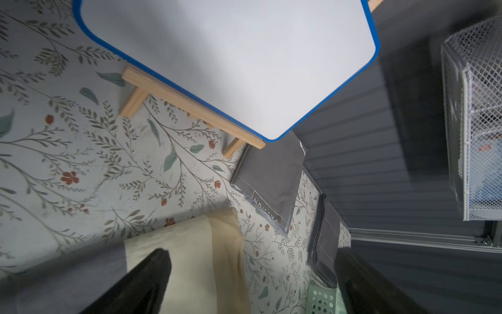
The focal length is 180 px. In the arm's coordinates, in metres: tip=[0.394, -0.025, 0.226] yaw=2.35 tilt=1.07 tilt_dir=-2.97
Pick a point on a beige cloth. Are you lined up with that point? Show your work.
Beige cloth: at (203, 242)
Where the gripper would land, going straight down: (142, 237)
Offset right in the picture ≈ 0.086 m
Offset up in the picture ≈ -0.012 m
Picture right, in the arm's axes = (cos(yaw), sin(yaw)) = (cos(2.35), sin(2.35)) = (-0.703, 0.711)
Picture up, in the arm's axes = (-sin(yaw), cos(yaw)) = (-0.711, -0.703)
Move = offset right × picture right + offset up × picture up = 0.086 × (-0.703, 0.711) + (-0.012) × (-0.711, -0.703) = (-0.052, 0.070) m
Goal = tip + move = (0.394, -0.025) + (-0.052, 0.070) = (0.342, 0.045) m
Distance to move = √((-0.052)² + 0.070²) = 0.087 m
Lined up (within 0.02 m)? 0.087 ≥ 0.02, so no
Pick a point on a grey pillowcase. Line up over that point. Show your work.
Grey pillowcase: at (267, 177)
Where the gripper would land, going straight down: (142, 237)
Offset right in the picture ≈ 0.248 m
Offset up in the picture ≈ 0.111 m
Picture right, in the arm's axes = (cos(yaw), sin(yaw)) = (cos(2.35), sin(2.35)) = (-0.703, 0.711)
Picture up, in the arm's axes = (-sin(yaw), cos(yaw)) = (-0.711, -0.703)
Move = offset right × picture right + offset up × picture up = 0.248 × (-0.703, 0.711) + 0.111 × (-0.711, -0.703) = (-0.253, 0.098) m
Goal = tip + move = (0.394, -0.025) + (-0.253, 0.098) = (0.141, 0.073) m
Distance to move = √((-0.253)² + 0.098²) = 0.271 m
Already lined up (within 0.02 m)? 0.271 ≥ 0.02, so no
